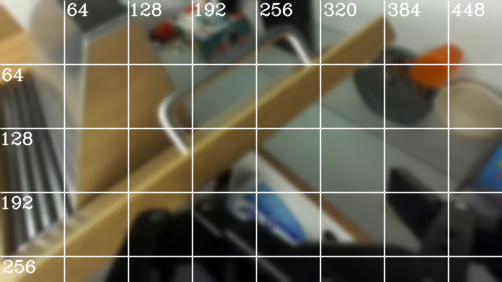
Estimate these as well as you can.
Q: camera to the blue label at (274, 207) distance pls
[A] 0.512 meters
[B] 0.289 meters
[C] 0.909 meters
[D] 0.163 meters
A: A
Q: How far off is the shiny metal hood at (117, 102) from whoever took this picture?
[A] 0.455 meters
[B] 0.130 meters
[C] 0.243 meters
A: A
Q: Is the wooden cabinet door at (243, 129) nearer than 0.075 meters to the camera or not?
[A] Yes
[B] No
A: B
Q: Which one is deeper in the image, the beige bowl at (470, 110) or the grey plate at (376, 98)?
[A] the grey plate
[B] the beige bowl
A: A
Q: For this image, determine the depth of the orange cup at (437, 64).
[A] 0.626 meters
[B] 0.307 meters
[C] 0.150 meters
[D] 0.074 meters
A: A
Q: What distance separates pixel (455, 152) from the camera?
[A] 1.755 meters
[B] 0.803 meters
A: B
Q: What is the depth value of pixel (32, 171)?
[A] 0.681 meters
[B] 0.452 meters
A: A
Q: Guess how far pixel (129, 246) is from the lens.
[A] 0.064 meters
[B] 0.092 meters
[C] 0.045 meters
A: B
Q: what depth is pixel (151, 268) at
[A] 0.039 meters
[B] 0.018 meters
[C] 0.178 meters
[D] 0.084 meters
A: D
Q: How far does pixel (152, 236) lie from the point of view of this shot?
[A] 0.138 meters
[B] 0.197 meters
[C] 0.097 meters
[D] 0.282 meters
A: C
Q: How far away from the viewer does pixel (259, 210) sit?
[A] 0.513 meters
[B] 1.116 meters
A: A
